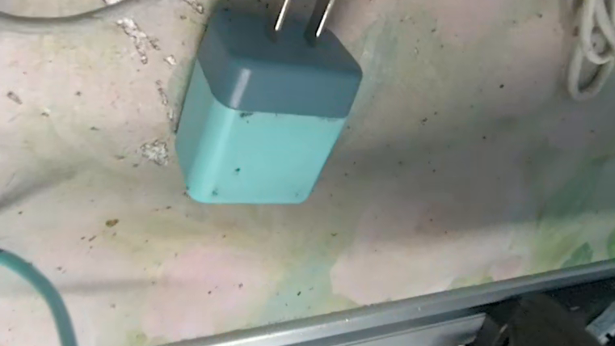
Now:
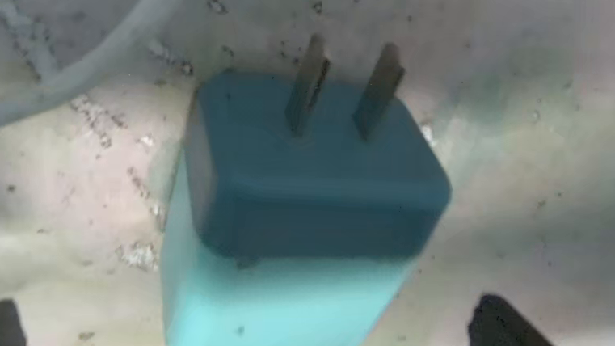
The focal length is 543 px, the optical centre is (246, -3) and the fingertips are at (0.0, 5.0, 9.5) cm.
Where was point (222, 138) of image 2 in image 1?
[227, 39]
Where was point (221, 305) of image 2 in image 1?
[227, 146]
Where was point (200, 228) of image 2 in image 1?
[215, 90]
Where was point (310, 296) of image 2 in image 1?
[280, 139]
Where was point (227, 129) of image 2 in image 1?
[230, 35]
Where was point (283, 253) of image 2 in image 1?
[266, 109]
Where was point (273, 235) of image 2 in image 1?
[260, 96]
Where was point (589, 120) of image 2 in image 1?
[449, 55]
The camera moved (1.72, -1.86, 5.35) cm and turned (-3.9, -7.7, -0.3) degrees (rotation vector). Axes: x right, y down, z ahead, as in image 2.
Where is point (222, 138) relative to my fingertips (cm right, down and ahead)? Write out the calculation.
Same point in image 1: (227, 39)
Lens distortion: small
Without the rotation = (227, 39) rotated by (3.9, 7.7, 0.3) degrees = (300, 2)
Parallax in y = 2 - 138 = -136 px
Pixels from centre = 2 - (-3) = 5 px
Depth = (focal length * move down - pixels from centre * move ahead) / parallax = (543 * (-1.86) - 5 * 5.35) / (-136) = (-1009.98 - 26.75) / (-136) = -1036.73 / (-136) = 7.6 cm
Right of the camera ~ -0.3 cm
Down from the camera ~ 1.8 cm
Offset = (right, down, depth) - fingertips = (-0.3, 1.8, 7.6) - (0.0, 5.0, 9.5) = (-0.3, -3.2, -1.9) cm
Between the fingers? no
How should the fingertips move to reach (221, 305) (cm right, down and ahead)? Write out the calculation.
Same point in image 1: (227, 146)
Lens distortion: small
Without the rotation = (227, 146) rotated by (3.9, 7.7, 0.3) degrees = (299, 108)
Parallax in y = 108 - 305 = -197 px
Pixels from centre = 108 - (-3) = 111 px
Depth = (focal length * move down - pixels from centre * move ahead) / parallax = (543 * (-1.86) - 111 * 5.35) / (-197) = (-1009.98 - 593.85) / (-197) = -1603.83 / (-197) = 8.1 cm
Right of the camera ~ -0.4 cm
Down from the camera ~ 4.3 cm
Offset = (right, down, depth) - fingertips = (-0.4, 4.3, 8.1) - (0.0, 5.0, 9.5) = (-0.4, -0.7, -1.4) cm
Between the fingers? maybe
